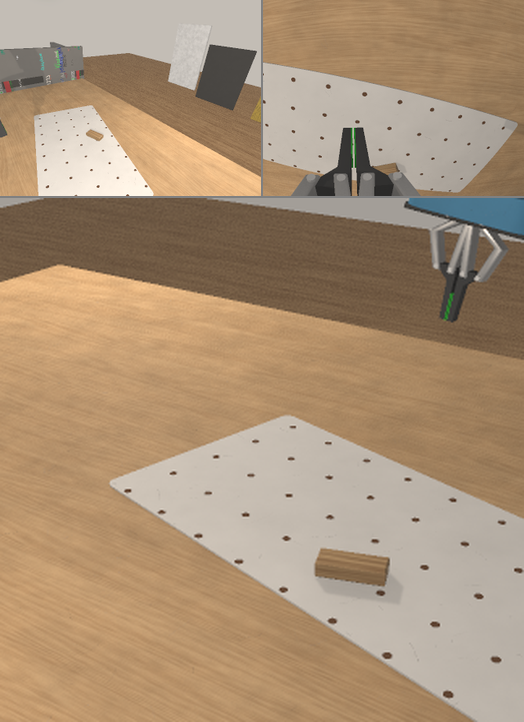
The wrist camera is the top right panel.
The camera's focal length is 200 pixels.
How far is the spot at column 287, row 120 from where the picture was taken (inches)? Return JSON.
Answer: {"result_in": 12}
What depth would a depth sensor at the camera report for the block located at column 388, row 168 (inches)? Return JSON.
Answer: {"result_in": 15}
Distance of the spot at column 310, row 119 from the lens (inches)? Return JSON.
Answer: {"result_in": 12}
